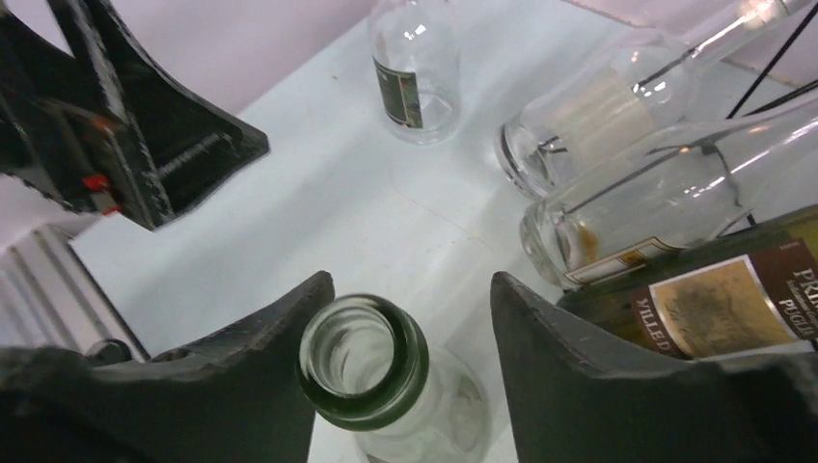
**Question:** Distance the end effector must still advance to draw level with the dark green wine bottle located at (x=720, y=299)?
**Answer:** 4.5cm

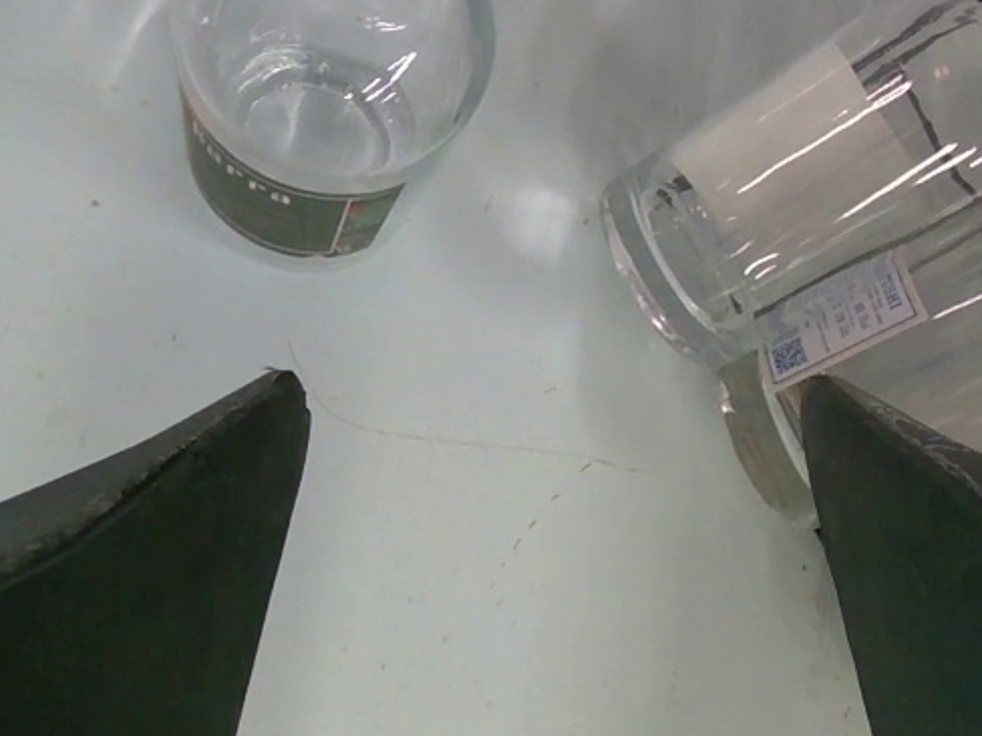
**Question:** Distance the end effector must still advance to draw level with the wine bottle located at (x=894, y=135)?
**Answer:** 15.7cm

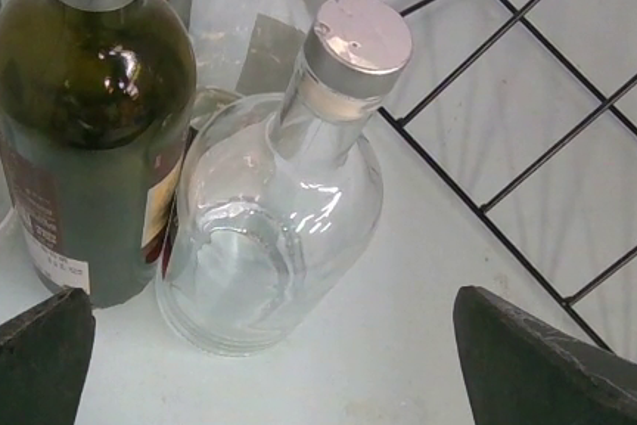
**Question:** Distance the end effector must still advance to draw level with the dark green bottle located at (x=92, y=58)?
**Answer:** 8.6cm

